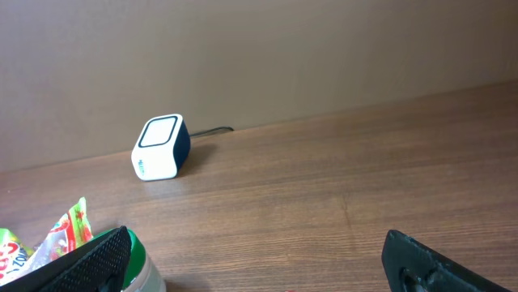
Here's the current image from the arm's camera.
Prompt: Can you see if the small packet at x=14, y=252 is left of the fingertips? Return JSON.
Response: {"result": true}

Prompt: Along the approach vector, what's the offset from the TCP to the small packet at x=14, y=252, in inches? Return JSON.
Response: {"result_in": 7}

